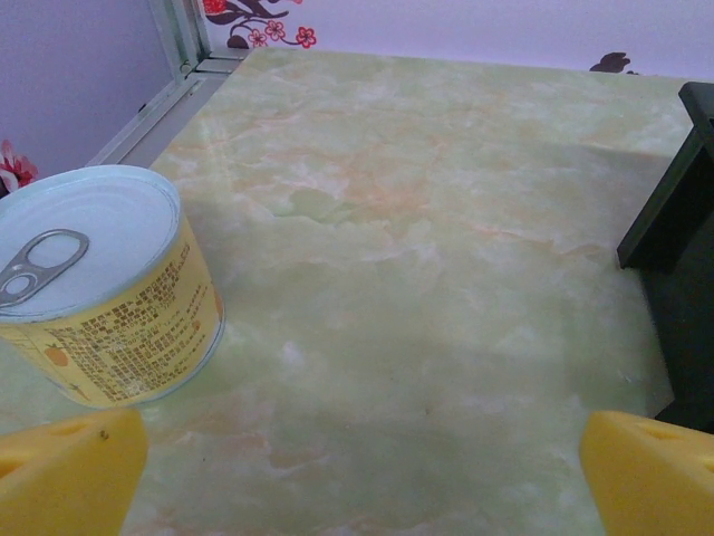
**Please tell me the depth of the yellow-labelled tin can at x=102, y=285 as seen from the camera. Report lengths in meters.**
0.135

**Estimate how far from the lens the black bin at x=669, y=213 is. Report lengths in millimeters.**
189

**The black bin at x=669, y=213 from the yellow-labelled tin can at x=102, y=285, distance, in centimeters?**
22.4

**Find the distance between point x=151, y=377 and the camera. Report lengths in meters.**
0.165

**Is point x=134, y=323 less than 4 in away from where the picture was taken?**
no

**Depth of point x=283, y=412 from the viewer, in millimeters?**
170

